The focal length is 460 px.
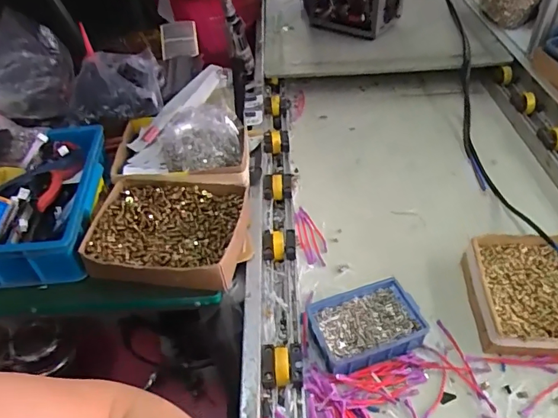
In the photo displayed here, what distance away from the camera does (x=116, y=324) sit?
0.971 meters

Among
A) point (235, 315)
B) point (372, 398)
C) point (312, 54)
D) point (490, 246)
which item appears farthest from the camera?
point (312, 54)

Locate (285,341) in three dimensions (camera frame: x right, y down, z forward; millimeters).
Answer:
(9, 181, 626)

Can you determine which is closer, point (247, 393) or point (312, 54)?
point (247, 393)

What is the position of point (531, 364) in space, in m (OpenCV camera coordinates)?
(0.339, 0.209, 0.615)

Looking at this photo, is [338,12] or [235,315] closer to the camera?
[235,315]

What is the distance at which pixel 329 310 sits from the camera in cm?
65.0

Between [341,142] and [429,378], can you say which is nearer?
[429,378]

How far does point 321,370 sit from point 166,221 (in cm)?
31.3

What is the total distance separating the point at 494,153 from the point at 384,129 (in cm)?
30.6

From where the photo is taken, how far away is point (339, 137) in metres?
1.033

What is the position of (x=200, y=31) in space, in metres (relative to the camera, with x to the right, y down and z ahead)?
(-0.203, -0.461, 1.189)

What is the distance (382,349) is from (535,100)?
68.9cm

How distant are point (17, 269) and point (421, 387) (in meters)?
0.567

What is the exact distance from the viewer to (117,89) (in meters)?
0.889

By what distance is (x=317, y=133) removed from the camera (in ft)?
3.457

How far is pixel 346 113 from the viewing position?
42.94 inches

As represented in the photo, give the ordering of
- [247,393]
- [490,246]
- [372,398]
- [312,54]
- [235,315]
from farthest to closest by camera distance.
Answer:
[312,54]
[490,246]
[235,315]
[372,398]
[247,393]

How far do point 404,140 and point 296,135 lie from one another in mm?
244

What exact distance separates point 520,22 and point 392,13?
32.1 centimetres

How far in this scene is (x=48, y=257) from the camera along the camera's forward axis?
622 mm

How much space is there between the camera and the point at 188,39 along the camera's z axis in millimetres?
1241

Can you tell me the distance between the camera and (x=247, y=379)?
0.530 metres
